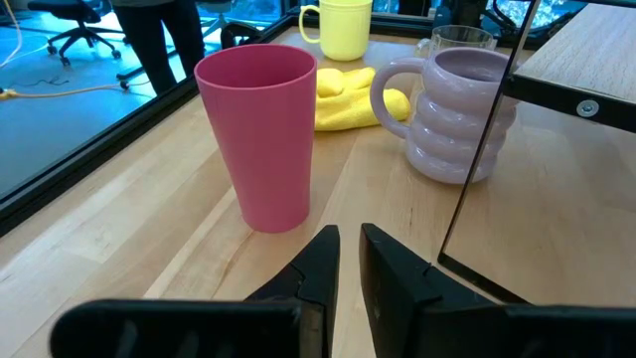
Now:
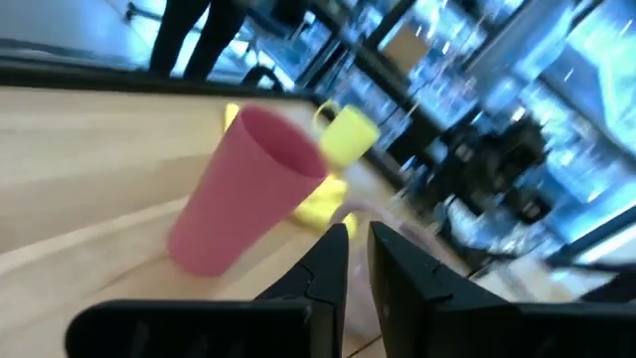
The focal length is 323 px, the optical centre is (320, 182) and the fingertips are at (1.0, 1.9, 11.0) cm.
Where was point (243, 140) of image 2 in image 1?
[222, 94]
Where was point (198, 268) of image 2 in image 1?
[283, 224]
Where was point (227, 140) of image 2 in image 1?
[208, 104]
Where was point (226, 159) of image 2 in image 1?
[222, 121]
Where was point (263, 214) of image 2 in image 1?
[290, 140]
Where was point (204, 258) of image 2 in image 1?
[281, 213]
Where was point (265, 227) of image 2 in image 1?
[304, 151]
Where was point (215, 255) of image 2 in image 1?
[285, 205]
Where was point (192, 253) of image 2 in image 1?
[269, 216]
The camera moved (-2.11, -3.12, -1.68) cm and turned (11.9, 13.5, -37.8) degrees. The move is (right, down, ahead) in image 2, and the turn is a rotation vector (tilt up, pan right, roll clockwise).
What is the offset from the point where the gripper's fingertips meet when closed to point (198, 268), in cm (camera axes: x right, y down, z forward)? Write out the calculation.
Match in image 1: (283, 224)
Lens distortion: small
Without the rotation = (283, 224) rotated by (-11.9, -13.5, 37.8) degrees = (161, 234)
Shift in x = 161 - 198 = -37 px
Pixels from centre = 161 - 320 = -159 px
Depth = (focal length × move right - pixels from centre × move ahead) / shift = (323 × (-2.11) - (-159) × (-1.68)) / (-37) = (-681.53 - 267.12) / (-37) = -948.65 / (-37) = 25.6 cm
Right of the camera ≈ -9.8 cm
Down from the camera ≈ 6.9 cm
Offset = (right, down, depth) - fingertips = (-9.8, 6.9, 25.6) - (1.0, 1.9, 11.0) = (-10.8, 5.0, 14.6) cm
If I closed now, would that point be between the fingertips? no
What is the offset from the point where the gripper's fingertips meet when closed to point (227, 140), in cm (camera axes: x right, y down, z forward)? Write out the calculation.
Match in image 1: (208, 104)
Lens distortion: small
Without the rotation = (208, 104) rotated by (-11.9, -13.5, 37.8) degrees = (184, 86)
Shift in y = 86 - 140 = -54 px
Pixels from centre = 86 - 182 = -96 px
Depth = (focal length × move down - pixels from centre × move ahead) / shift = (323 × (-3.12) - (-96) × (-1.68)) / (-54) = (-1007.76 - 161.28) / (-54) = -1169.04 / (-54) = 21.6 cm
Right of the camera = (x - centre x) × depth / focal length = (227 - 320) × 21.6 / 323 = -6.2 cm
Down from the camera = (y - centre y) × depth / focal length = (140 - 182) × 21.6 / 323 = -2.8 cm
Offset = (right, down, depth) - fingertips = (-6.2, -2.8, 21.6) - (1.0, 1.9, 11.0) = (-7.2, -4.7, 10.6) cm
If I closed now, would that point be between the fingertips? no
